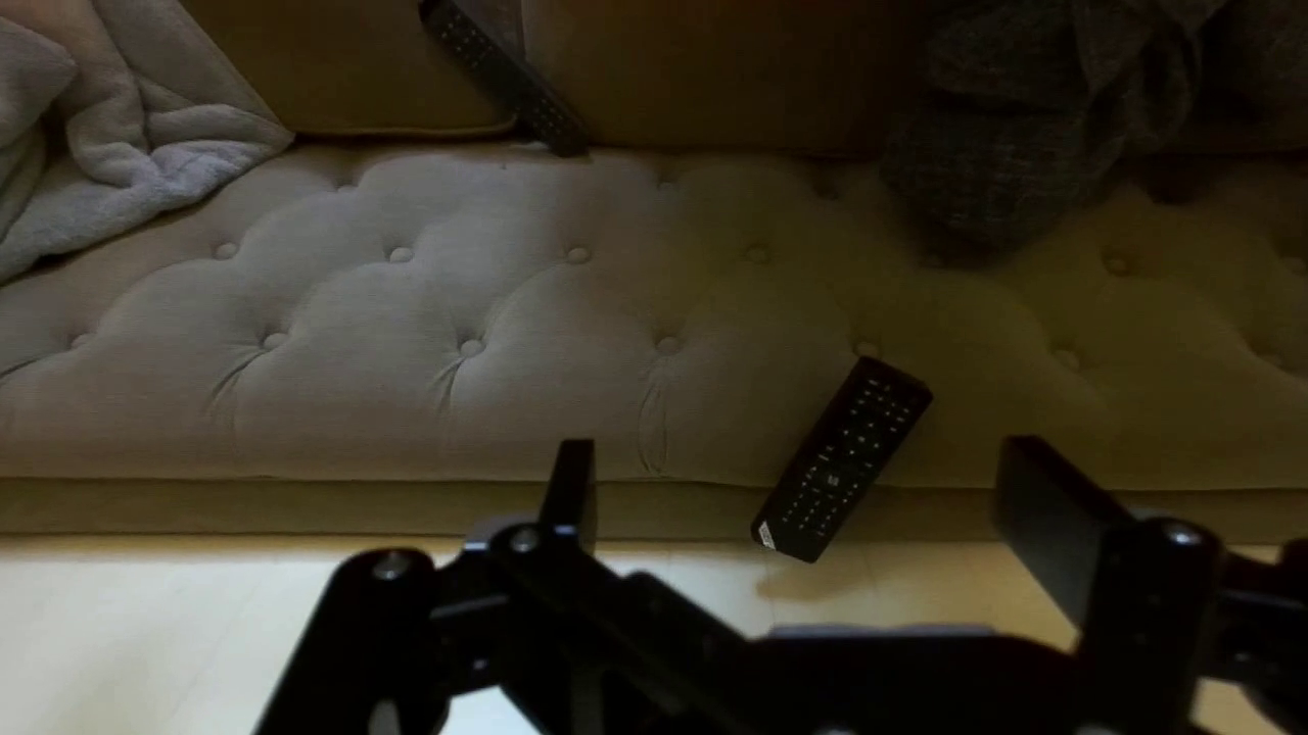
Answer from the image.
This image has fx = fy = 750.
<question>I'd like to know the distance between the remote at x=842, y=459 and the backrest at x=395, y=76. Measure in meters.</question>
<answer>0.540 m</answer>
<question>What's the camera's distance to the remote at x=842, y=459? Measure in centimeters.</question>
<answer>52.4 cm</answer>
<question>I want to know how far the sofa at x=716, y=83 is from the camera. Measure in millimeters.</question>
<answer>700 mm</answer>
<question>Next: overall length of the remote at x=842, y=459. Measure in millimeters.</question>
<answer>161 mm</answer>
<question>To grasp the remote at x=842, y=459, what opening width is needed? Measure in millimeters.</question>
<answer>58 mm</answer>
